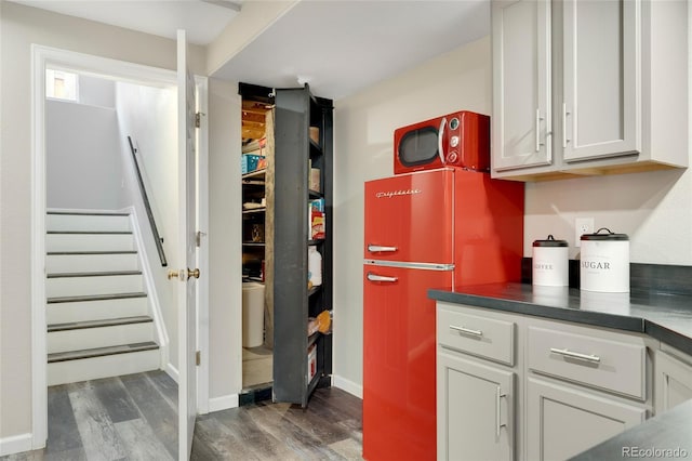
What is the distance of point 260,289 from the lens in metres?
4.04

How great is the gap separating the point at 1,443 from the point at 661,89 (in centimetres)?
344

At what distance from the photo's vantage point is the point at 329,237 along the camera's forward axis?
342 centimetres

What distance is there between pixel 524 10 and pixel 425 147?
0.70 meters

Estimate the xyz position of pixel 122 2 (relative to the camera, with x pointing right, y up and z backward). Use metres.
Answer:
(-1.20, 1.22, -2.39)

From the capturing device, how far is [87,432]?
8.67 ft

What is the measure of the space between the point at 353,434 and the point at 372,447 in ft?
1.16

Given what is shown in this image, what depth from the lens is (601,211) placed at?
6.31 ft

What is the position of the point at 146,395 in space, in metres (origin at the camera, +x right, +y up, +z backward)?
(-1.45, -1.20, -3.24)

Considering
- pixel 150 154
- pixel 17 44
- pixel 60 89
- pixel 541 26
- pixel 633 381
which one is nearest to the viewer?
pixel 633 381

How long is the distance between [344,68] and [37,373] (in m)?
2.49

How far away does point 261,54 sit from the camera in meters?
2.56

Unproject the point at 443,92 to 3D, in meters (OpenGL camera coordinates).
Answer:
(0.57, 0.81, -2.60)

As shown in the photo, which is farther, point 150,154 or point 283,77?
point 150,154

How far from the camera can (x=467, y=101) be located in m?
2.46

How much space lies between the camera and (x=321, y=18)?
6.89 feet

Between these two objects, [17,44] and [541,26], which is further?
[17,44]

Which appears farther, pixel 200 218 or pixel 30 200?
pixel 200 218

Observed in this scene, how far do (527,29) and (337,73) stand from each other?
4.23 ft

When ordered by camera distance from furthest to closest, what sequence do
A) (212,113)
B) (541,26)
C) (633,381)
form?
(212,113) → (541,26) → (633,381)

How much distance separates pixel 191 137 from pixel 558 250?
205 cm

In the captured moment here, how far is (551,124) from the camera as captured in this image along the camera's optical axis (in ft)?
5.83

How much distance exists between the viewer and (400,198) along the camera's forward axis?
2.14 metres
